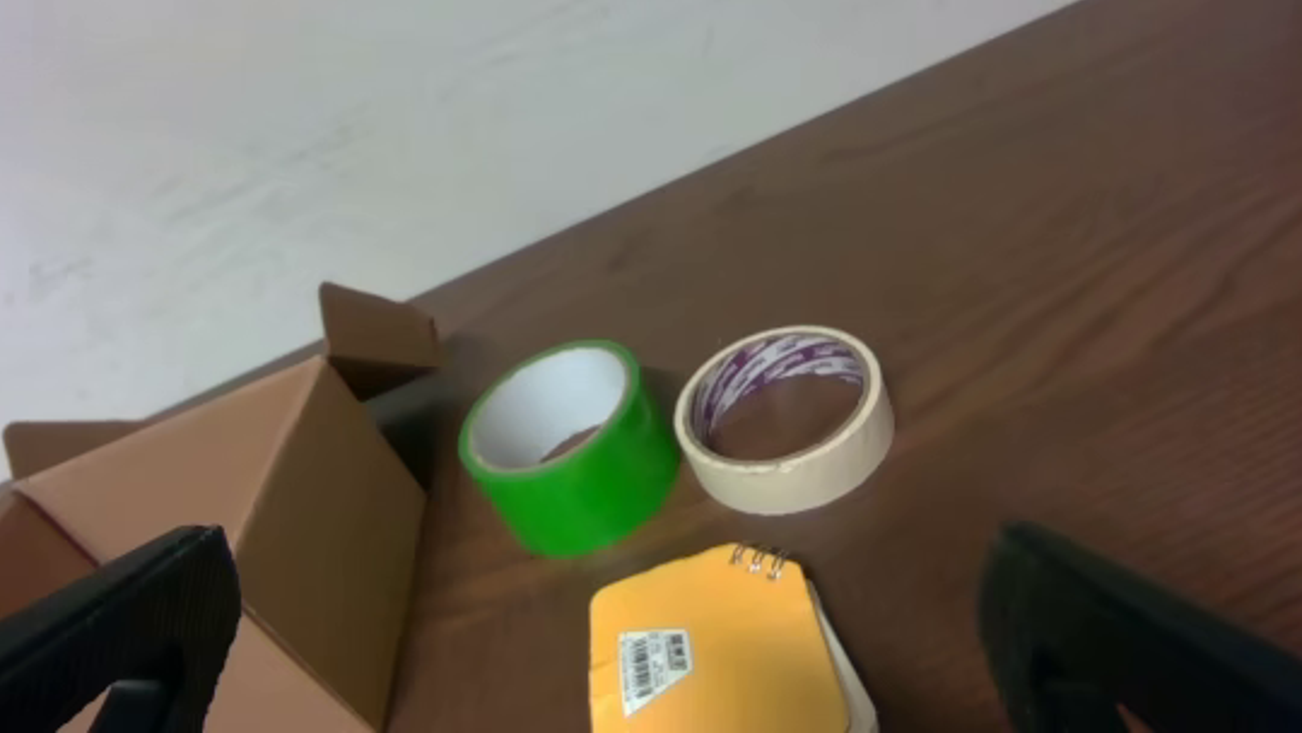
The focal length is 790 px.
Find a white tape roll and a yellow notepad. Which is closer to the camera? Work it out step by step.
White tape roll: pixel (787, 418), depth ≈ 35.3 cm
Yellow notepad: pixel (717, 644), depth ≈ 25.4 cm
Compare the depths: 25.4 < 35.3
Closer: yellow notepad
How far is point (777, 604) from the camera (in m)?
0.259
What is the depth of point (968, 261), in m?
0.391
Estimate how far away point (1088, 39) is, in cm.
53.2
